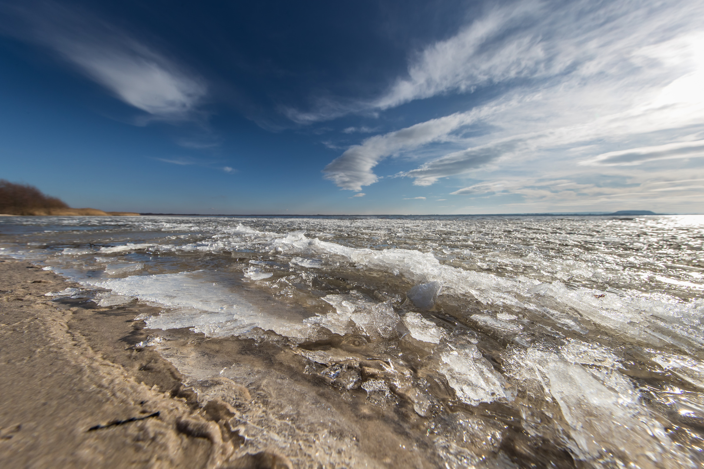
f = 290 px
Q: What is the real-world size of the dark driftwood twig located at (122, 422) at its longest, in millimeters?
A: Around 150 mm, longest side.
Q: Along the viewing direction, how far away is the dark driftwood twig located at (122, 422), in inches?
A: I'd say 23.4 in.
